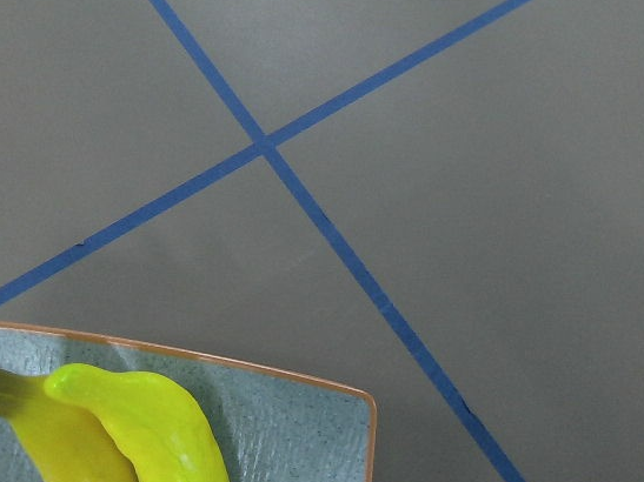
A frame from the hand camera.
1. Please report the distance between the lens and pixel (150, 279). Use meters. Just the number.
0.339
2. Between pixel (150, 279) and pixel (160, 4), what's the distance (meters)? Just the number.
0.211
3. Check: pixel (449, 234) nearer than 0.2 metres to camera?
Nope
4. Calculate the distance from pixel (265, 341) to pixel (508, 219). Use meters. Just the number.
0.184
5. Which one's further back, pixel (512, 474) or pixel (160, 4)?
pixel (160, 4)
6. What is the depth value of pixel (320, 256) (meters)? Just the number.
0.354
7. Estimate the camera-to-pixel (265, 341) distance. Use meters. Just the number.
0.333
